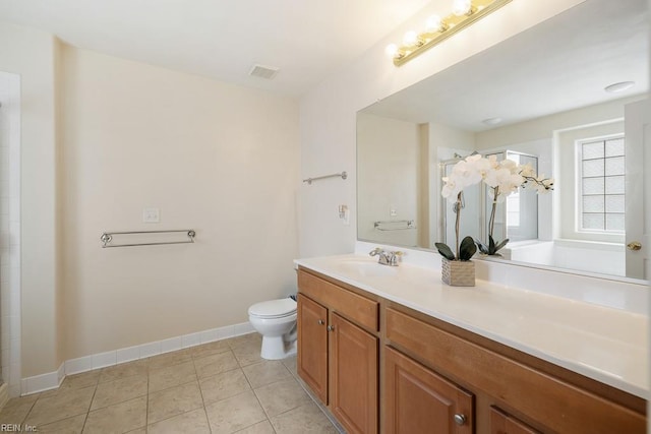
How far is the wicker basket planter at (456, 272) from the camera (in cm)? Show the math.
Edges: (441, 272), (475, 272)
Real size ≈ 15.0 cm
Size in the image = 475 − 441 = 34 px
Focal length ≈ 280 px
Distance = focal length × real size / size in the image = 280 × 15.0 / 34 = 123.5 cm
